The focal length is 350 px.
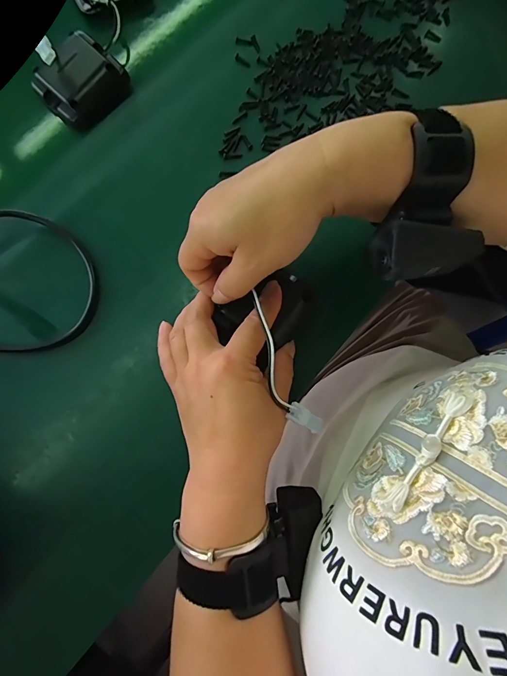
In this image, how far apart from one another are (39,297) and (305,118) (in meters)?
0.285

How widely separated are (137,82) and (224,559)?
413mm

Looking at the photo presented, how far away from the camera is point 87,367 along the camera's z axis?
0.277 meters

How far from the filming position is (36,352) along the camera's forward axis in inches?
10.95

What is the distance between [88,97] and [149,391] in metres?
0.268

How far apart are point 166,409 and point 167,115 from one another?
0.882 feet

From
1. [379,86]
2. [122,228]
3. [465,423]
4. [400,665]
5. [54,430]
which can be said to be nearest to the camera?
[400,665]

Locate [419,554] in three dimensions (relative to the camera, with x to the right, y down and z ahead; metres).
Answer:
(0.082, 0.107, 0.175)

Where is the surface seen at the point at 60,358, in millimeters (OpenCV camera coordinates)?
(-151, 16, 277)

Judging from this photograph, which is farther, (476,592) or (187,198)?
(187,198)

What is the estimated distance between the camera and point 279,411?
233 millimetres

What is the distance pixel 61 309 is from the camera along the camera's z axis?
0.951 feet

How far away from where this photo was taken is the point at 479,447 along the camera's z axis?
19.1 cm

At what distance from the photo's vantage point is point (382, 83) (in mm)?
336

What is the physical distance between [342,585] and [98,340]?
23.5 cm

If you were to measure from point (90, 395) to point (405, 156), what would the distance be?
0.875ft

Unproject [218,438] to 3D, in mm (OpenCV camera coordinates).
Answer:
(-21, 62, 217)

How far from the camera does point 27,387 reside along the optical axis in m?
0.268

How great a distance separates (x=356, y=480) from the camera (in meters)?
0.234

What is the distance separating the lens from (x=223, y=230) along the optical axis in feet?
0.661

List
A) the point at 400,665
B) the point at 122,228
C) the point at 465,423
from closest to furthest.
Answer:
the point at 400,665, the point at 465,423, the point at 122,228

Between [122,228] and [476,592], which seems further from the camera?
[122,228]

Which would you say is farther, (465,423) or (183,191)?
(183,191)
